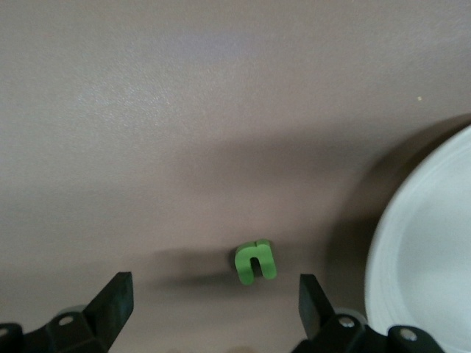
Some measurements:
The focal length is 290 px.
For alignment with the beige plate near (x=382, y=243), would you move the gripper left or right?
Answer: Right
